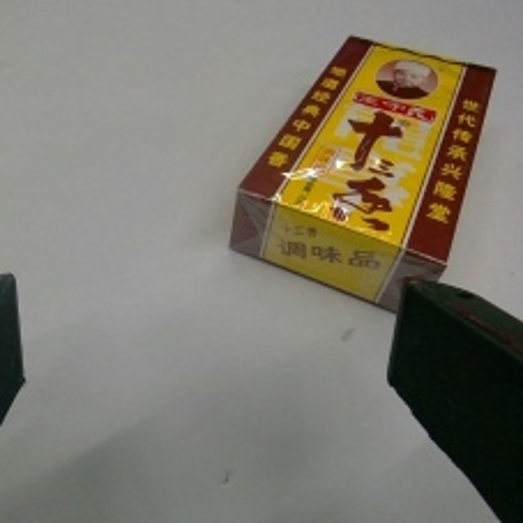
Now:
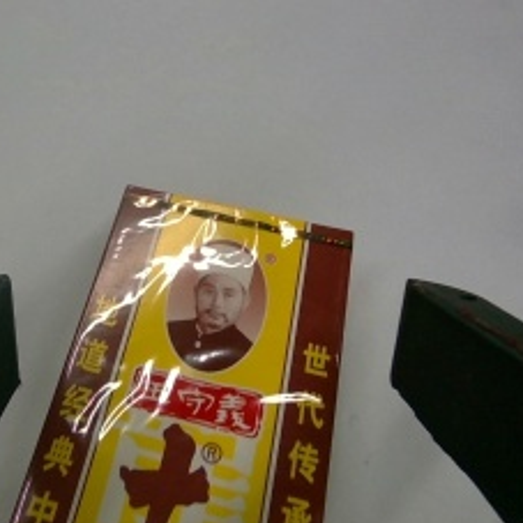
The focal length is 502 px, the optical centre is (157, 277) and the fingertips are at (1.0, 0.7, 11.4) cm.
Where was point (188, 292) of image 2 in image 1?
[389, 72]
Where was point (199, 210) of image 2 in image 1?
[396, 48]
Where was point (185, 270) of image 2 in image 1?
[386, 65]
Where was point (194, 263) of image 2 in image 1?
[392, 64]
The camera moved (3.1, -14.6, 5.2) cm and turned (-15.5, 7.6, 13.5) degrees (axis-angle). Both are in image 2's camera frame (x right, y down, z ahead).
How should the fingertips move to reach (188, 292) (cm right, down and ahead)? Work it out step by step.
Match in image 1: (389, 72)
Lens distortion: small
Corrected for the turn = (389, 72) rotated by (15.5, -7.6, -13.5) degrees = (269, -145)
Shift in y = -145 - 292 = -437 px
Pixels from centre = -145 - 277 = -422 px
Depth = (focal length × move down - pixels from centre × move ahead) / shift = (502 × (-14.6) - (-422) × 5.2) / (-437) = (-7329.2 - (-2194.4)) / (-437) = -5134.8 / (-437) = 11.8 cm
Right of the camera = (x - centre x) × depth / focal length = (188 - 157) × 11.8 / 502 = 0.7 cm
Down from the camera = (y - centre y) × depth / focal length = (292 - 277) × 11.8 / 502 = 0.4 cm
From the fingertips = (right, down, depth) - fingertips = (0.7, 0.4, 11.8) - (1.0, 0.7, 11.4) = (-0.3, -0.3, 0.4) cm
Between the fingers? maybe
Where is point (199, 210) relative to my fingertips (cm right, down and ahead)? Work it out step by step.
Match in image 1: (396, 48)
Lens distortion: small
Corrected for the turn = (396, 48) rotated by (15.5, -7.6, -13.5) degrees = (273, -179)
Shift in y = -179 - 210 = -389 px
Pixels from centre = -179 - 277 = -456 px
Depth = (focal length × move down - pixels from centre × move ahead) / shift = (502 × (-14.6) - (-456) × 5.2) / (-389) = (-7329.2 - (-2371.2)) / (-389) = -4958 / (-389) = 12.7 cm
Right of the camera = (x - centre x) × depth / focal length = (199 - 157) × 12.7 / 502 = 1.1 cm
Down from the camera = (y - centre y) × depth / focal length = (210 - 277) × 12.7 / 502 = -1.7 cm
From the fingertips = (right, down, depth) - fingertips = (1.1, -1.7, 12.7) - (1.0, 0.7, 11.4) = (0.1, -2.4, 1.3) cm
Between the fingers? no
